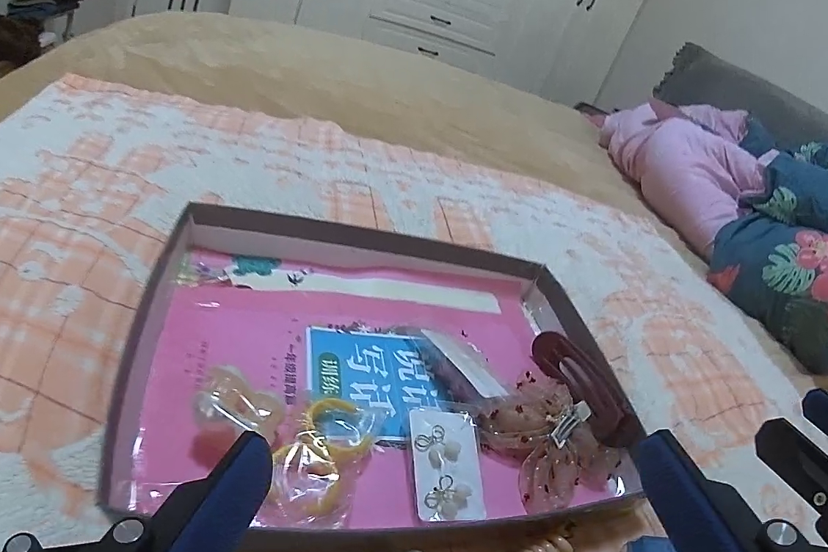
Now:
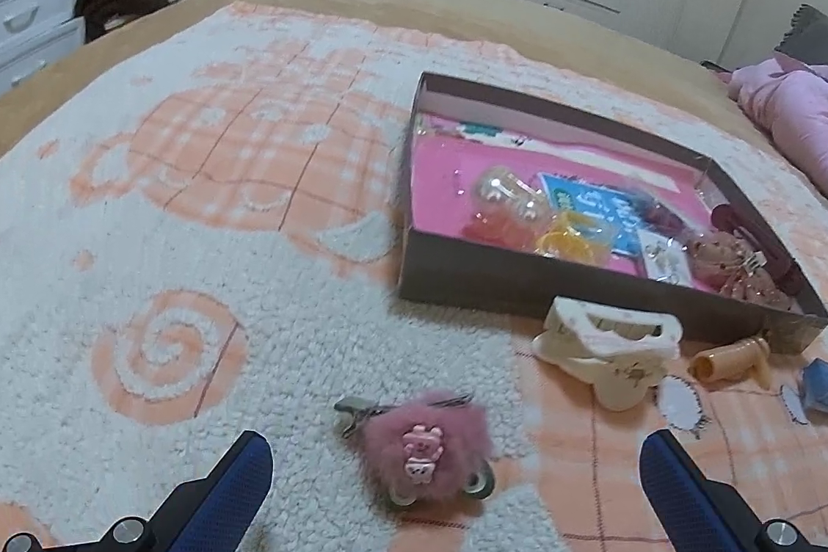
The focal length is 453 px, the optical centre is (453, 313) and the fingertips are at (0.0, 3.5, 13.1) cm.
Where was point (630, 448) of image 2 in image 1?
out of view
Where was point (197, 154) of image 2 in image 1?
out of view
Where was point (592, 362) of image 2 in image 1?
out of view
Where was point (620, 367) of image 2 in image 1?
out of view
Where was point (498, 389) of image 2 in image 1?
out of view
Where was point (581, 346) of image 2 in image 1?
out of view
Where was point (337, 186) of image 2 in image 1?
[77, 383]
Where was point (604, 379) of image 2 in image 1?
out of view
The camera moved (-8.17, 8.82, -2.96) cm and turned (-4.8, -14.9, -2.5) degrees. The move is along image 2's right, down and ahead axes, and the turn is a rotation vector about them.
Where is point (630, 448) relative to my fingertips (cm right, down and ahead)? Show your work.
Match in image 1: out of view, so can't triangulate
Depth by eye: about 17.7 cm
Right of the camera: about 7.5 cm
Down from the camera: about 5.8 cm
Offset = (right, down, depth) - fingertips = (7.5, 5.8, 17.7) - (0.0, 3.5, 13.1) = (7.5, 2.3, 4.6) cm
Would the fingertips close on that exact spot? no
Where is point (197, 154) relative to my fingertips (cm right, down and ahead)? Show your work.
Match in image 1: out of view, so can't triangulate
Depth by eye: about 25.0 cm
Right of the camera: about -16.9 cm
Down from the camera: about -10.4 cm
Offset = (right, down, depth) - fingertips = (-16.9, -10.4, 25.0) - (0.0, 3.5, 13.1) = (-16.9, -13.9, 11.9) cm
Would the fingertips close on that exact spot? no
